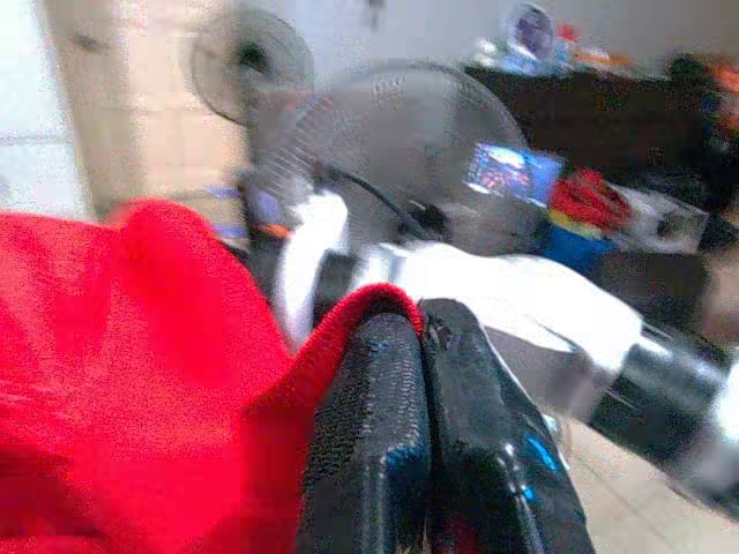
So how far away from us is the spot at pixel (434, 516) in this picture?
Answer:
~6.2 cm
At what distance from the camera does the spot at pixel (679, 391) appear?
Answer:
~19.5 cm
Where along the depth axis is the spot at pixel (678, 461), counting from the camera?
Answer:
~20.1 cm
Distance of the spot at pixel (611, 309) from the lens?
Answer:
~20.6 cm
